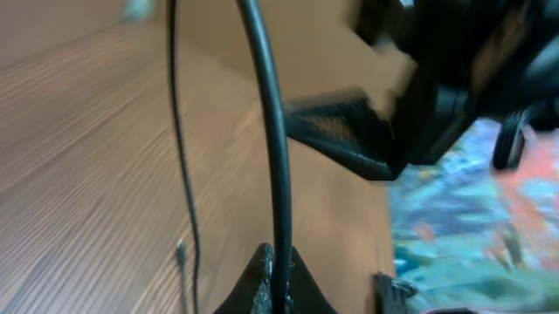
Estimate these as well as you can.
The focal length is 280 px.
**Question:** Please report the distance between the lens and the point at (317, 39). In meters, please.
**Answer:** Approximately 0.691 m.

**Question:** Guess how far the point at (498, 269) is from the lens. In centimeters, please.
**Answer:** Approximately 108.3 cm.

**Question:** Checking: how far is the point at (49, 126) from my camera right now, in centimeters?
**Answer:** Approximately 43.6 cm.

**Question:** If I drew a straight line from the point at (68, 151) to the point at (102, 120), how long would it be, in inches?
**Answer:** Approximately 3.3 in.

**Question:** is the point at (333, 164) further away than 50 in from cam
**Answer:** No.

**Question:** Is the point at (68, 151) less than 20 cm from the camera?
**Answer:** No.

